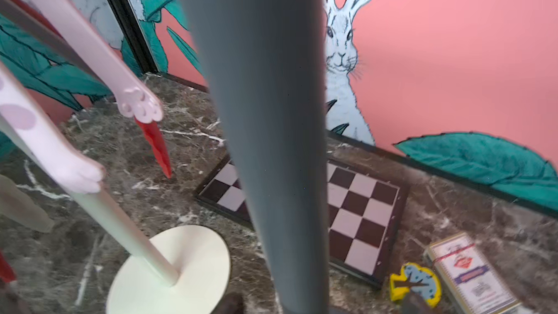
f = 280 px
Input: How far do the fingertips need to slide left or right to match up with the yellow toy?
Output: Something like 11.3 centimeters right.
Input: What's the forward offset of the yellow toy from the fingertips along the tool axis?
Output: 16.3 centimeters.
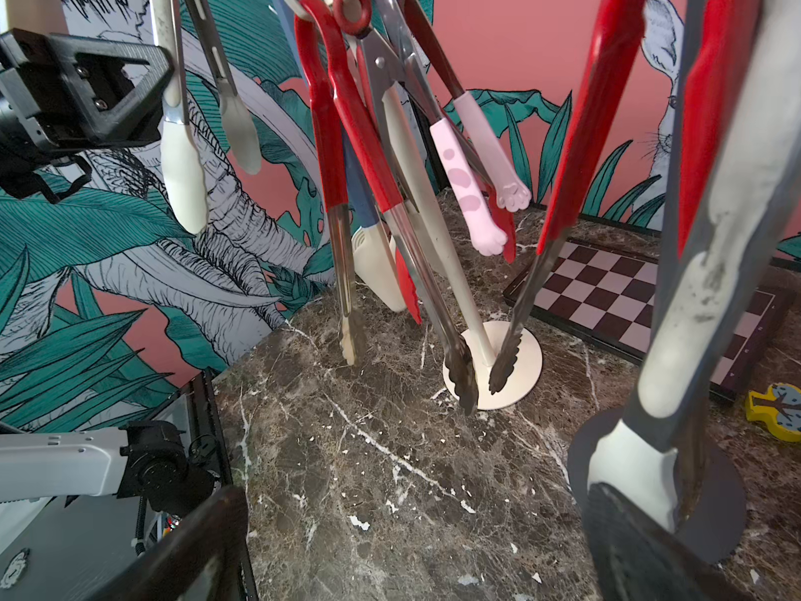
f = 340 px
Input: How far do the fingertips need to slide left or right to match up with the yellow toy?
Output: Something like 35.1 centimeters right.
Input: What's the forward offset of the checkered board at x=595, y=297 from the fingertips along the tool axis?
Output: 35.1 centimeters.
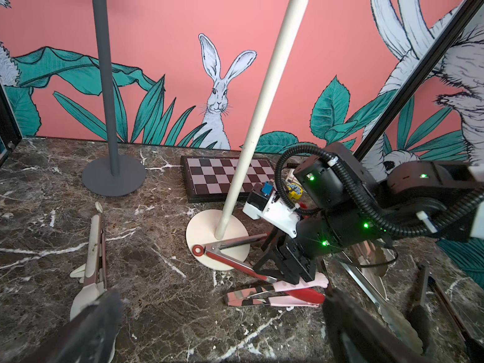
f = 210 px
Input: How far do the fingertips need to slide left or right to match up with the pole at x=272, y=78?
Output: Something like 6.5 centimeters right.
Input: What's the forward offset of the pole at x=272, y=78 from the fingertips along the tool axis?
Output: 21.4 centimeters.
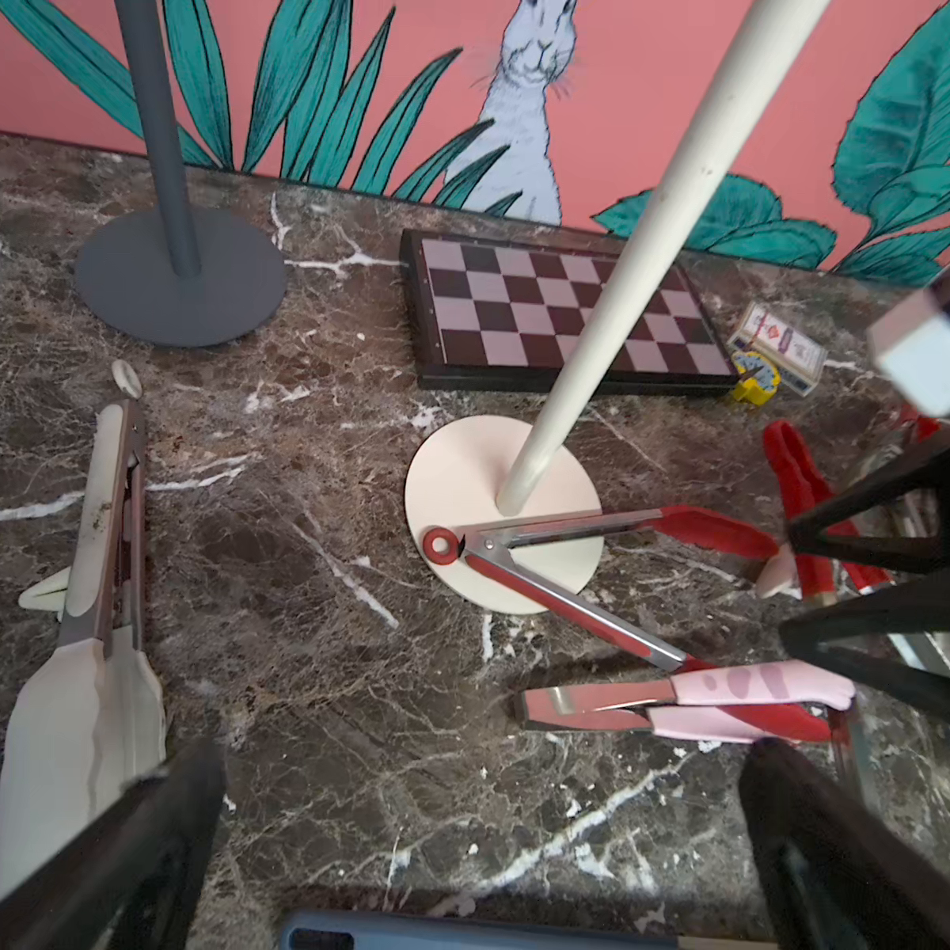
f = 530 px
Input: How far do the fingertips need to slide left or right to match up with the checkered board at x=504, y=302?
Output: Something like 2.6 centimeters right.
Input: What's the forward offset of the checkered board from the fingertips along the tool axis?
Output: 37.5 centimeters.
